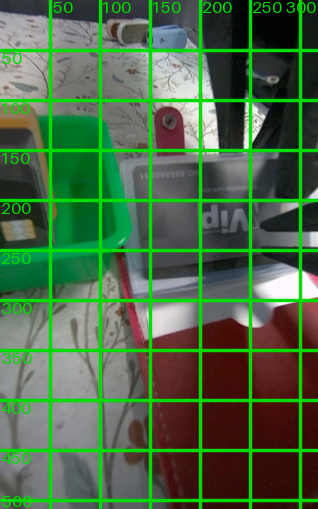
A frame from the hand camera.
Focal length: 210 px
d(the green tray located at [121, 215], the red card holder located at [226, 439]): 9 cm.
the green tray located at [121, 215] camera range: 8 cm.
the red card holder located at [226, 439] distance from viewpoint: 8 cm.
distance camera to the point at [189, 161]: 9 cm.
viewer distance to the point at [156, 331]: 9 cm.
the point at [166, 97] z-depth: 23 cm.
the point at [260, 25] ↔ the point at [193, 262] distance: 11 cm.
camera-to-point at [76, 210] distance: 13 cm.
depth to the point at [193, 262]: 10 cm.
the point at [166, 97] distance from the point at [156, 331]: 26 cm.
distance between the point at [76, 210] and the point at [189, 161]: 7 cm.
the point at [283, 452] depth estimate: 8 cm.
